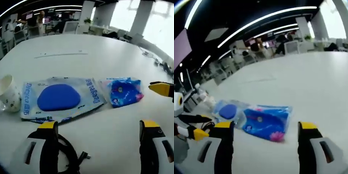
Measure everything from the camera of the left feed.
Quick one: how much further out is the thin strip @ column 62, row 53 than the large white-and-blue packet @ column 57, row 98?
It's 7.6 in deeper.

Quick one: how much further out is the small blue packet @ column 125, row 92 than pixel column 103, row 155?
It's 4.4 in deeper.

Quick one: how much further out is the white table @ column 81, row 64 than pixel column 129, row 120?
It's 5.8 in deeper.

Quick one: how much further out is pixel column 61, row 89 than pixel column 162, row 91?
It's 3.1 in deeper.

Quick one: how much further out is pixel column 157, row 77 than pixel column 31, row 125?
It's 9.0 in deeper.

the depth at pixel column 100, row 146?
Roughly 5.1 in.

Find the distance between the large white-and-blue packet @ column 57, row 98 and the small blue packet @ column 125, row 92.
7.5 in or so.

